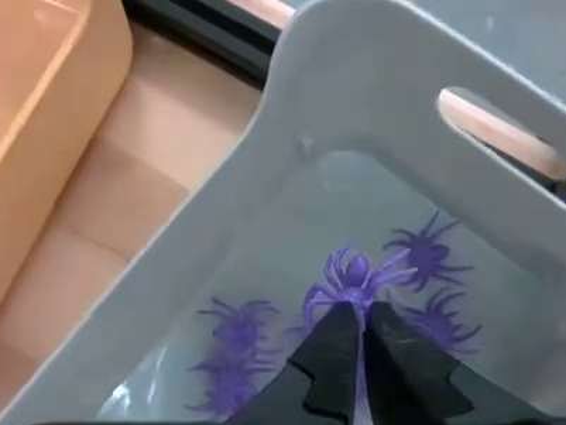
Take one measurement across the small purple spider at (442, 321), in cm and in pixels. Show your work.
Physical size ≈ 2.3 cm
Endpoints: (430, 298), (459, 353)
Size in pixels = sqrt((459 - 430)^2 + (353 - 298)^2) = 62 px
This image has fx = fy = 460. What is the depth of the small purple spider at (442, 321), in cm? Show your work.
Distance = focal length * physical size / size in pixels = 460 * 2.3 / 62 = 17.1 cm
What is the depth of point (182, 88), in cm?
20.0
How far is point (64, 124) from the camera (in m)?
0.160
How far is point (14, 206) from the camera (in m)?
0.153
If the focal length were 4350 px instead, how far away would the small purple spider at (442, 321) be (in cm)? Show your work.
Distance = focal length * physical size / size in pixels = 4350 * 2.3 / 62 = 161.4 cm
